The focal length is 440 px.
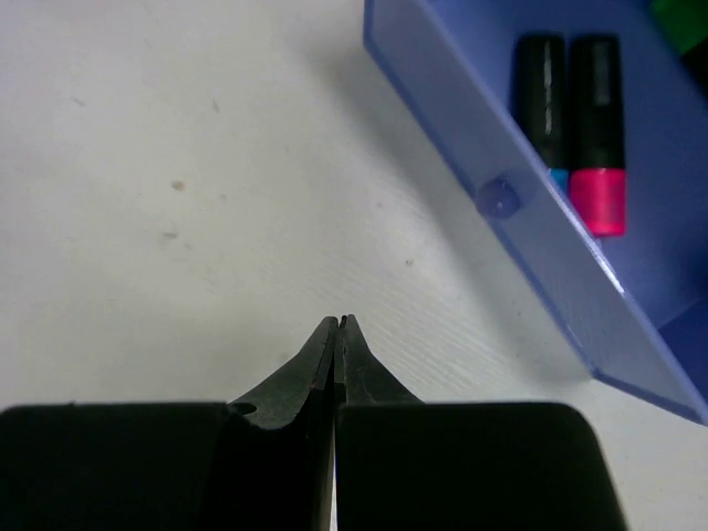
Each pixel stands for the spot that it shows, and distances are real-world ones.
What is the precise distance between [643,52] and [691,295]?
0.137m

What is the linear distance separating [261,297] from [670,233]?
22.5 centimetres

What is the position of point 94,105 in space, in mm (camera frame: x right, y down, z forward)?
(-139, -87, 230)

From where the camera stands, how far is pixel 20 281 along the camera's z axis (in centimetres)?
22.6

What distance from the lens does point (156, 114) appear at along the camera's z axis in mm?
231

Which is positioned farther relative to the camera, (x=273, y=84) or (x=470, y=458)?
(x=273, y=84)

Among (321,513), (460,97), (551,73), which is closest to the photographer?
(321,513)

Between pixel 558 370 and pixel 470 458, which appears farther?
pixel 558 370

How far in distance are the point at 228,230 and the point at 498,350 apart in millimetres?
158

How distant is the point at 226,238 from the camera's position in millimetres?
231

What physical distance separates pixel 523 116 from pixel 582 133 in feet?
0.100

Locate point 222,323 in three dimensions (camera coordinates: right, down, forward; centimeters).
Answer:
(-7.0, 2.9, 22.9)

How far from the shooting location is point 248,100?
0.765 ft

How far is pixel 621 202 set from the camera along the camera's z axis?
0.717 ft

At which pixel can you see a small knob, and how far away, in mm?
(498,199), 193 mm

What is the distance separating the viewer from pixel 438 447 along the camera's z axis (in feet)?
0.103

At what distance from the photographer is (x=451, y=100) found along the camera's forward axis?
0.183 metres

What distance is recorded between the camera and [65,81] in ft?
0.753
